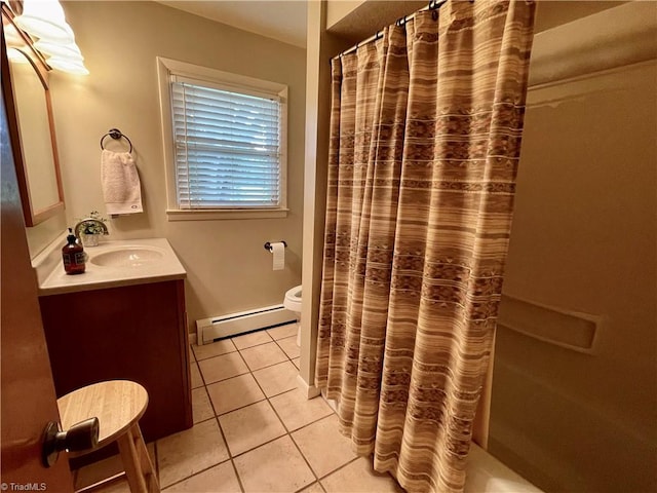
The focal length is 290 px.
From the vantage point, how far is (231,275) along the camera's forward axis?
2.58 metres

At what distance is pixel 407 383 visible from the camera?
1.22 metres

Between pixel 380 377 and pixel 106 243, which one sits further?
pixel 106 243

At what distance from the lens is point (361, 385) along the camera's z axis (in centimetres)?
132

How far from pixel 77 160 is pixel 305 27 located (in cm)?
186

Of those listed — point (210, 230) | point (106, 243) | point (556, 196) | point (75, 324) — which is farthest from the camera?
point (210, 230)

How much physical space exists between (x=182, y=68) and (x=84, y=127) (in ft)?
2.49

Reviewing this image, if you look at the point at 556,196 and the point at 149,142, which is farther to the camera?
the point at 149,142

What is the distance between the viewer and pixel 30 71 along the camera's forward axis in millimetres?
1388

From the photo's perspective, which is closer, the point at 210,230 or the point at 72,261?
the point at 72,261

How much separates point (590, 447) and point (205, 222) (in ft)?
9.06

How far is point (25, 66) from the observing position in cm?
132

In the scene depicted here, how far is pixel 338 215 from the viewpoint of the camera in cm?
147

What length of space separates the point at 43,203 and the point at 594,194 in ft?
8.91

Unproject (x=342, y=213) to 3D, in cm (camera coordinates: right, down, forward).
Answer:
(7, -17, 145)

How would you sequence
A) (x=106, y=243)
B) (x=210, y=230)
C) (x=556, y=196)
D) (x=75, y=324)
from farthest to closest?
(x=210, y=230) > (x=106, y=243) > (x=556, y=196) > (x=75, y=324)

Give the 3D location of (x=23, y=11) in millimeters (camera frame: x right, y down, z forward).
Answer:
(-1419, -1090, 1366)

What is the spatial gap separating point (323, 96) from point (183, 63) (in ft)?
4.17

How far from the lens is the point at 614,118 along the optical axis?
1.37 metres

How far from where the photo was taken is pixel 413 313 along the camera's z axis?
1168 mm

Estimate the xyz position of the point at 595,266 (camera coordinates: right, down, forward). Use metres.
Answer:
(1.33, 0.10, 1.46)

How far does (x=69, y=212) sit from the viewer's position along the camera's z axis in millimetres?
1938

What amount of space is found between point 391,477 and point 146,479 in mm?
1065
